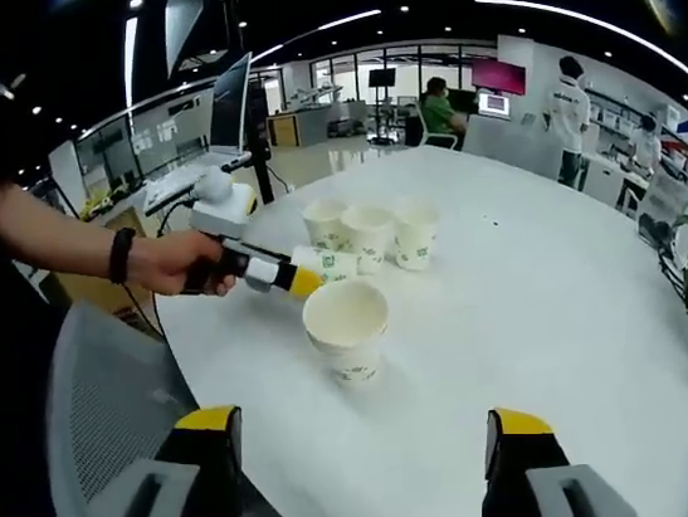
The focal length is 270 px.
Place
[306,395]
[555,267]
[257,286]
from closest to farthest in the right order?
[306,395] < [257,286] < [555,267]

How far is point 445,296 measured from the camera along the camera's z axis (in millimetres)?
348

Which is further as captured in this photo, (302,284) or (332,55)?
(332,55)

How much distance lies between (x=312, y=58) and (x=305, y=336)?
257.77 inches

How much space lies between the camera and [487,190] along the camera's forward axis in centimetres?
65.3

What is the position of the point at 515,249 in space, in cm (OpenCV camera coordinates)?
(31.9, -2.3, 42.3)

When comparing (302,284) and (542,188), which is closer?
(302,284)

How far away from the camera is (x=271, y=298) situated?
38.2 cm

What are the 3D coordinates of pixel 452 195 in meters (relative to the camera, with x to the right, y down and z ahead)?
(0.273, -0.166, 0.626)

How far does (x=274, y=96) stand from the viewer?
16.875 ft

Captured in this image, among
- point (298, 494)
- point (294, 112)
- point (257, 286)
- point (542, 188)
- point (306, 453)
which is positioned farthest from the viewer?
point (294, 112)

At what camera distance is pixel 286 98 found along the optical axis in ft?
17.327

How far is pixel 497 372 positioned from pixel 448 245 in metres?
0.256

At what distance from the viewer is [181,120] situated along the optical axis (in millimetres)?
4394

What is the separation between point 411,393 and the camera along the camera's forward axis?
242 mm

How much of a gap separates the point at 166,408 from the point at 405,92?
5869mm

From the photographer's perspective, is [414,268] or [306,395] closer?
[306,395]

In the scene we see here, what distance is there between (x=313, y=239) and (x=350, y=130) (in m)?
5.085

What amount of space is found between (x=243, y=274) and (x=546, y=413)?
1.206 feet

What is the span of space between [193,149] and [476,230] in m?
6.093

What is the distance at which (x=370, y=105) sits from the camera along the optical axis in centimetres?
477.3

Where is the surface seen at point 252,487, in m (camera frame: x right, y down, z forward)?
(-0.094, 0.214, 0.170)

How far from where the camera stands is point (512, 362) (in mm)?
247
